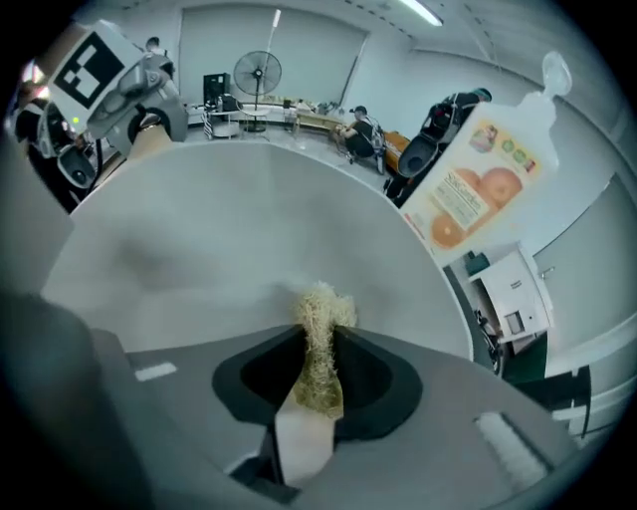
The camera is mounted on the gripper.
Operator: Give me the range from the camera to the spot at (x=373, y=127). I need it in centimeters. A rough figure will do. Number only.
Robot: 194
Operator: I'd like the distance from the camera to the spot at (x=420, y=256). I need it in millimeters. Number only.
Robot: 90
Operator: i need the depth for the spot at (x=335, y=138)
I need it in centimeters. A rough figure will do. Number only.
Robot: 250
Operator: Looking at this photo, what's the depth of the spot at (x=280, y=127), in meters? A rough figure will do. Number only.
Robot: 2.51
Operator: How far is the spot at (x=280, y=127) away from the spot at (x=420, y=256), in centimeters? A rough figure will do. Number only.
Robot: 368
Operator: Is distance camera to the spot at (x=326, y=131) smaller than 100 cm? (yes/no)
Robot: No
